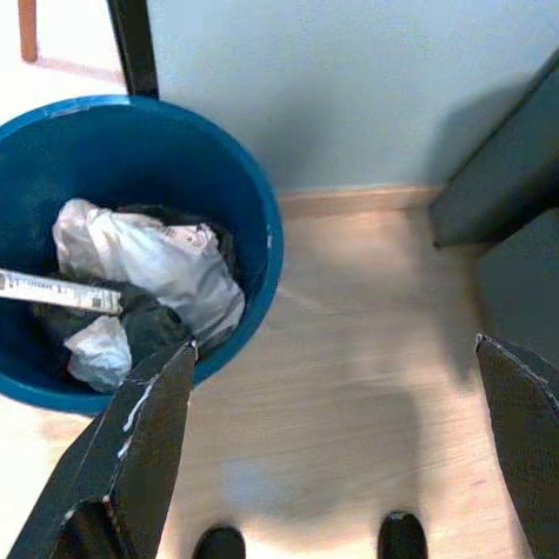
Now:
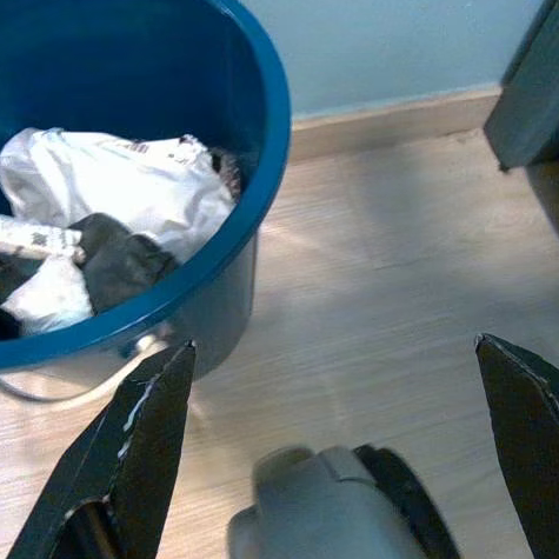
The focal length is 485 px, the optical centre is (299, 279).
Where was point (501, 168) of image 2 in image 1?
[435, 245]
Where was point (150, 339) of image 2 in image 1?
hidden
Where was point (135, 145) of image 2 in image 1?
[164, 227]
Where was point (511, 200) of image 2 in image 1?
[437, 272]
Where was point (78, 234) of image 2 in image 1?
[119, 295]
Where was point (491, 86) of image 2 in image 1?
[436, 183]
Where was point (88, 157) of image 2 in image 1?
[131, 237]
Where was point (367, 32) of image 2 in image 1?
[345, 148]
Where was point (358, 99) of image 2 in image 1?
[332, 183]
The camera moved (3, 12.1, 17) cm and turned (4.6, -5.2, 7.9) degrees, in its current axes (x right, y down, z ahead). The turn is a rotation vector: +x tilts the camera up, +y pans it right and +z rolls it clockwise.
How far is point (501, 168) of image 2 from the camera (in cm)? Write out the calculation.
In image 1: (435, 245)
Lens distortion: small
With the camera's turn undone = (435, 245) rotated by (-4.6, 5.2, -7.9) degrees = (480, 262)
Shift in y = 262 − 168 = 94 px
Pixels from centre = 262 − 279 = -17 px
Depth = (focal length × move down − pixels from centre × move ahead) ÷ shift = (485 × 12.1 − (-17) × 17) ÷ 94 = (5868.5 − (-289)) ÷ 94 = 6157.5 ÷ 94 = 65.5 cm
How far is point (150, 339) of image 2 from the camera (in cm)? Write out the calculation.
In image 1: hidden, so can't triangulate
Depth by eye ≈ 25.7 cm
